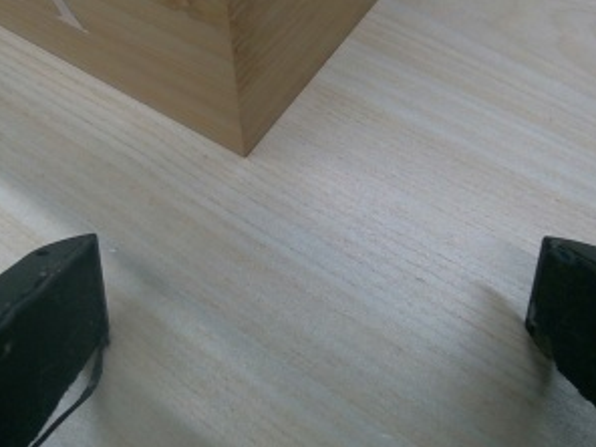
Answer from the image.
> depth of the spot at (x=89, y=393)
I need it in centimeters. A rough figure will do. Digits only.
9
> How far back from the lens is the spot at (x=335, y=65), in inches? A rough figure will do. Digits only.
5
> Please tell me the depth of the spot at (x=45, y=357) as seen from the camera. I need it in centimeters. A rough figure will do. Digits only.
6
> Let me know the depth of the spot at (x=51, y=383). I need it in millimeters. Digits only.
65
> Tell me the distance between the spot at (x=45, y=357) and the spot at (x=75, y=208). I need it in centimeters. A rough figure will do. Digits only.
5
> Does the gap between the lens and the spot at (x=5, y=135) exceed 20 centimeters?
No
